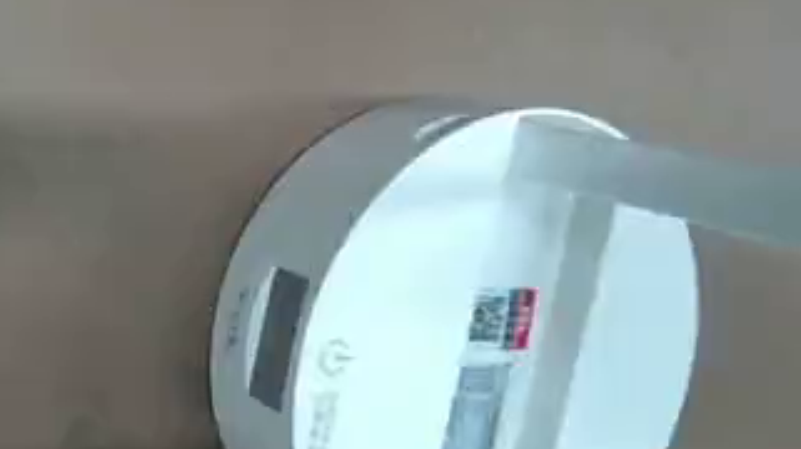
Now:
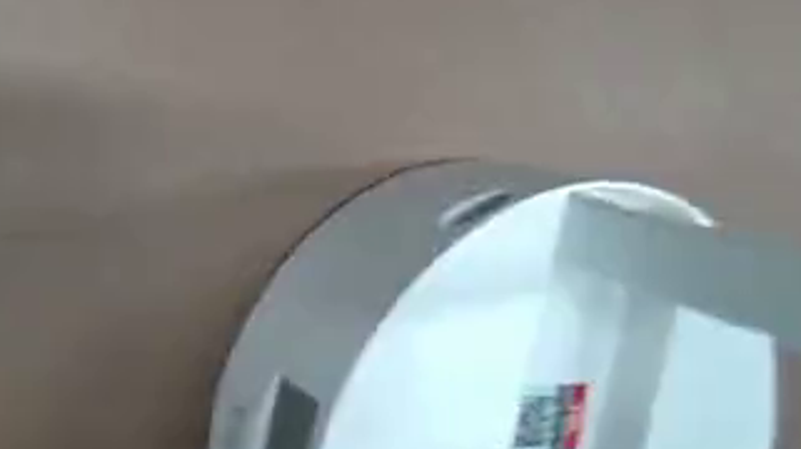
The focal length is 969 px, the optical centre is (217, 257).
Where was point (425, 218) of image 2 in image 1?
[399, 137]
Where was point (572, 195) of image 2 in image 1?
[522, 119]
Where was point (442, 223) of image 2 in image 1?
[415, 138]
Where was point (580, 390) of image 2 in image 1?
[530, 294]
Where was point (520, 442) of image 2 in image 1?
[477, 336]
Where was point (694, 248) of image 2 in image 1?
[616, 154]
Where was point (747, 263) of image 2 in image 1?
[655, 162]
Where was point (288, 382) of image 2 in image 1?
[282, 270]
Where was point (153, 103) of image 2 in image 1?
[172, 37]
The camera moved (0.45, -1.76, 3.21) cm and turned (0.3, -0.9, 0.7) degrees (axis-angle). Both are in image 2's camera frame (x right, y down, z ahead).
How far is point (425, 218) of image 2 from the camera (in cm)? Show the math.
Same point in image 1: (399, 137)
Lens distortion: small
Corrected for the turn = (399, 137) rotated by (-0.3, 0.9, -0.7) degrees = (413, 139)
Disparity in y = 139 - 218 = -79 px
Pixels from centre = 139 - 257 = -118 px
Depth = (focal length · move down - pixels from centre · move ahead) / disparity = (969 · (-1.76) - (-118) · 3.21) / (-79) = (-1705.44 - (-378.78)) / (-79) = -1326.66 / (-79) = 16.8 cm
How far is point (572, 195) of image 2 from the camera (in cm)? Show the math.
Same point in image 1: (522, 119)
Lens distortion: small
Corrected for the turn = (522, 119) rotated by (-0.3, 0.9, -0.7) degrees = (537, 120)
Disparity in y = 120 - 195 = -75 px
Pixels from centre = 120 - 257 = -137 px
Depth = (focal length · move down - pixels from centre · move ahead) / disparity = (969 · (-1.76) - (-137) · 3.21) / (-75) = (-1705.44 - (-439.77)) / (-75) = -1265.67 / (-75) = 16.9 cm
